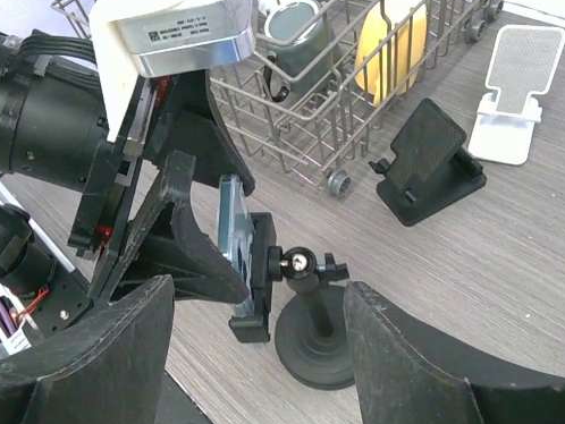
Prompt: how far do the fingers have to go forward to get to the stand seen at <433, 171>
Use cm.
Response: ~26.1 centimetres

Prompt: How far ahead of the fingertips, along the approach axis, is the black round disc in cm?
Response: ~11.2 centimetres

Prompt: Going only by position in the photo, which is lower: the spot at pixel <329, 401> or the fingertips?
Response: the spot at pixel <329, 401>

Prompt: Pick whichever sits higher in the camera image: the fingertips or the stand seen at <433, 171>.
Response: the stand seen at <433, 171>

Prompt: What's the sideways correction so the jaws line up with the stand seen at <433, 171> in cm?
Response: right by 17.5 centimetres

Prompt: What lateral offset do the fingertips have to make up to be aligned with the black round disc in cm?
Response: right by 5.6 centimetres

